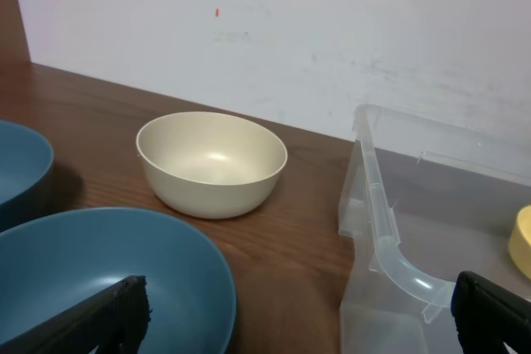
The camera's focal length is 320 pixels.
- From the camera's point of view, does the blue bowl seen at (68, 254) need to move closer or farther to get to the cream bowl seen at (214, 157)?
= farther
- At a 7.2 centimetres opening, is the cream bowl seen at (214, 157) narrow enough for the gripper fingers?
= no
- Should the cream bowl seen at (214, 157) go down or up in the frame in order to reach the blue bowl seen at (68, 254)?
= down
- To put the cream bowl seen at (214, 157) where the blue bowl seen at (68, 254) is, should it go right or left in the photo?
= left
